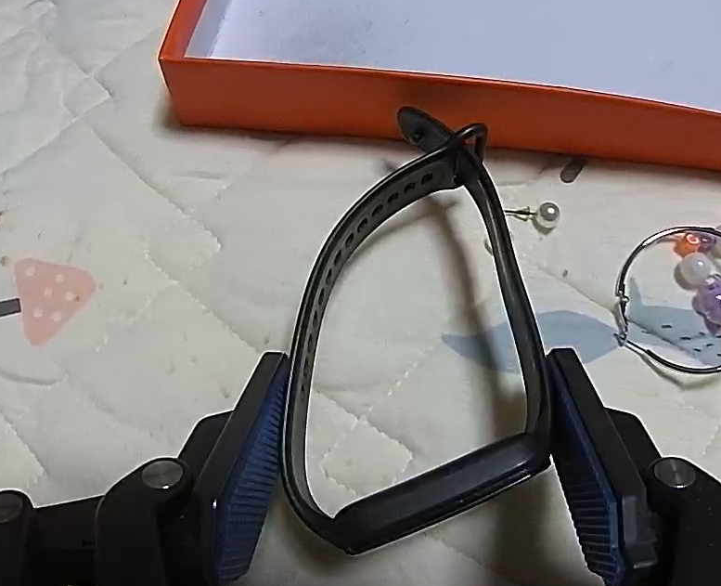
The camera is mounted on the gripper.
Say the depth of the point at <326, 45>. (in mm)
189 millimetres

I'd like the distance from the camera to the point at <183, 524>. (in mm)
75 millimetres

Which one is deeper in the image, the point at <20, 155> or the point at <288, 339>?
the point at <20, 155>

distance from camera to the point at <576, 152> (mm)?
169 millimetres

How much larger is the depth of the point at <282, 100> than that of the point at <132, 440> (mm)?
25 millimetres

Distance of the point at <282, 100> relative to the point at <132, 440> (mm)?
103 millimetres

